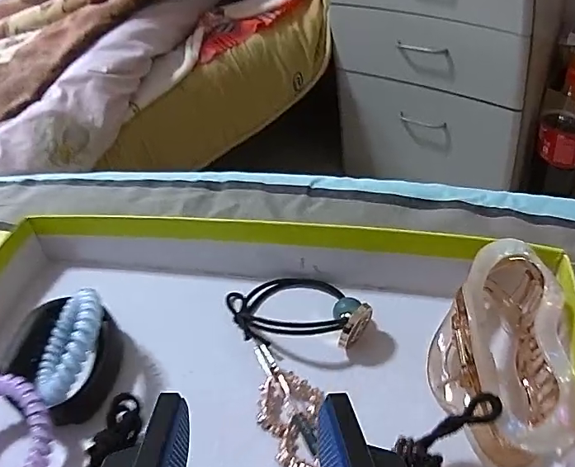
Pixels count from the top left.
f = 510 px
The camera's distance to the point at [260, 355] comes out to 21.1 cm.
The camera sees the rose-gold pendant located at [291, 413] at a depth of 18.6 cm.
The camera sees the point at [402, 102] at a depth of 95.4 cm.
The point at [459, 334] has a depth from the camera of 18.1 cm.
The point at [404, 429] appears at a camera distance of 18.0 cm.
